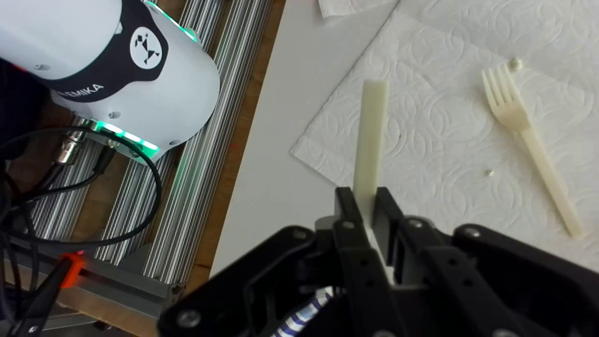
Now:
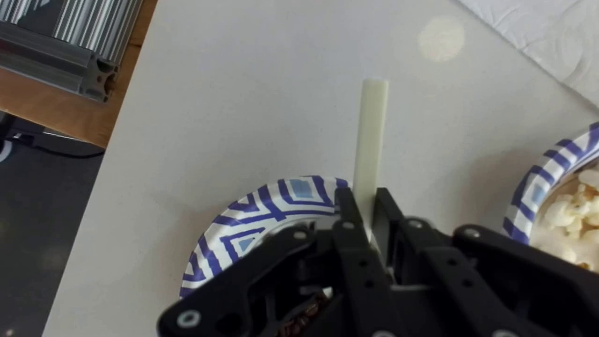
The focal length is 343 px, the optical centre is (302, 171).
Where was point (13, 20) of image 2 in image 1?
[115, 263]
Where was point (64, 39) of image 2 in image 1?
[150, 275]
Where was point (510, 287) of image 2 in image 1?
on the gripper
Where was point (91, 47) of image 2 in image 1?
[168, 279]
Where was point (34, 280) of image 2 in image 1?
out of view
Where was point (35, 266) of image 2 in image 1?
out of view
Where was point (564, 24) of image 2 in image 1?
hidden
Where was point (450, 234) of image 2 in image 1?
on the gripper
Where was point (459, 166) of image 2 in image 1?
out of view
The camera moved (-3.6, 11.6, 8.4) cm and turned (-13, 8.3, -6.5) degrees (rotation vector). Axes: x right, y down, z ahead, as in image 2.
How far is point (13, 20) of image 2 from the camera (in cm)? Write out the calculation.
Match in image 1: (115, 263)
Lens distortion: small
Corrected for the turn = (115, 263) rotated by (13, -8.3, 6.5) degrees = (46, 162)
Disparity in y = 162 - 20 = 142 px
Pixels from centre = 162 - 171 = -9 px
Depth = (focal length * move down - pixels from centre * move ahead) / disparity = (343 * 11.6 - (-9) * 8.4) / 142 = (3978.8 - (-75.6)) / 142 = 4054.4 / 142 = 28.6 cm
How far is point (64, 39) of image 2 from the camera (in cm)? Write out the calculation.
Match in image 1: (150, 275)
Lens distortion: small
Corrected for the turn = (150, 275) rotated by (13, -8.3, 6.5) degrees = (86, 178)
Disparity in y = 178 - 39 = 139 px
Pixels from centre = 178 - 171 = 7 px
Depth = (focal length * move down - pixels from centre * move ahead) / disparity = (343 * 11.6 - 7 * 8.4) / 139 = (3978.8 - 58.8) / 139 = 3920 / 139 = 28.2 cm
